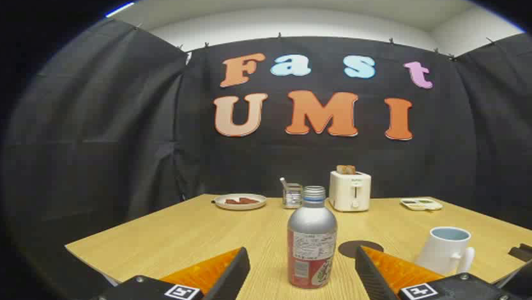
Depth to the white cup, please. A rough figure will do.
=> That's 22 cm.
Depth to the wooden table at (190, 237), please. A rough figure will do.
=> That's 42 cm.
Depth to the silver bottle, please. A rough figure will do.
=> That's 22 cm.
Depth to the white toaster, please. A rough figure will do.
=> That's 65 cm.
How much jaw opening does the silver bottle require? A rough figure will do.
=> Around 6 cm, I'd say.
